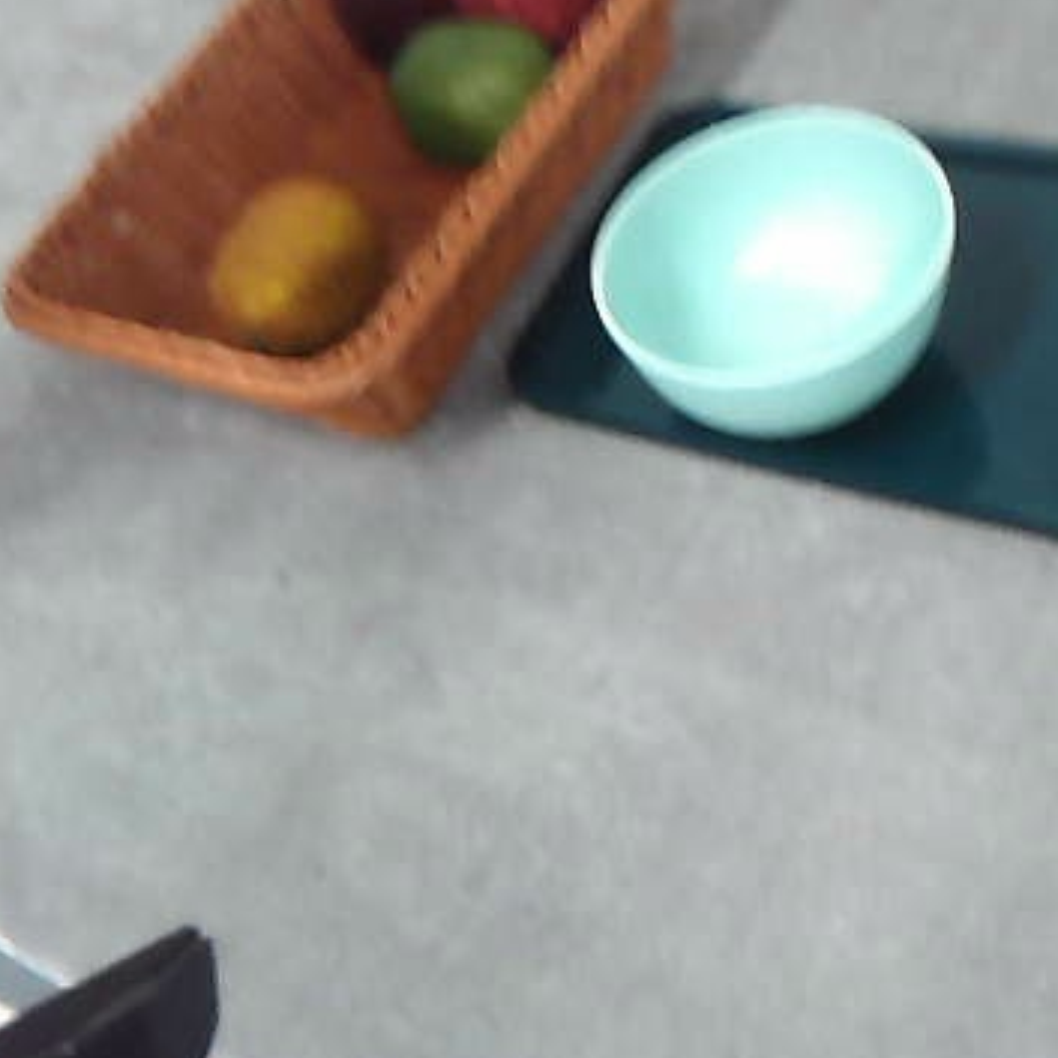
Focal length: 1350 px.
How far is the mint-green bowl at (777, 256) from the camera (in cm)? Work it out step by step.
Physical size ≈ 12.2 cm
Edges: (657, 390), (911, 136)
Size in the image = √((911 - 657)² + (390 - 136)²) = 359 px
Depth = focal length × physical size / size in the image = 1350 × 12.2 / 359 = 45.9 cm
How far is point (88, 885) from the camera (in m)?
0.449
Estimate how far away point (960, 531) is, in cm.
43.9
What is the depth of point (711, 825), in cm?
40.5
